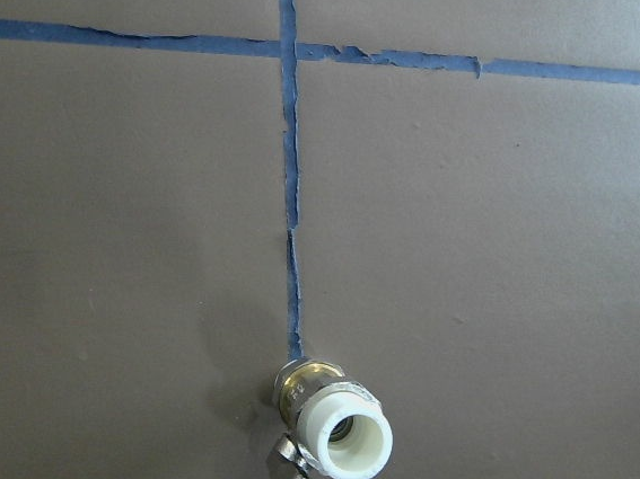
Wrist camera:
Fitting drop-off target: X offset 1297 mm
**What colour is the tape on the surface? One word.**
Blue

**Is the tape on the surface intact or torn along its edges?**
The tape is torn and ragged along parts of its edges.

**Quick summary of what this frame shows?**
A brass and metal valve-like fitting with a white plastic end sits on a brownish-grey surface marked with crossing strips of blue tape.

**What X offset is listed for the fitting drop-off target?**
The listed X offset is 1297 mm.

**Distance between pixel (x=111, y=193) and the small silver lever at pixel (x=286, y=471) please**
Roughly 6.6in in a straight line.

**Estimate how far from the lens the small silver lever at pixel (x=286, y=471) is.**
I'd estimate 9.5in.

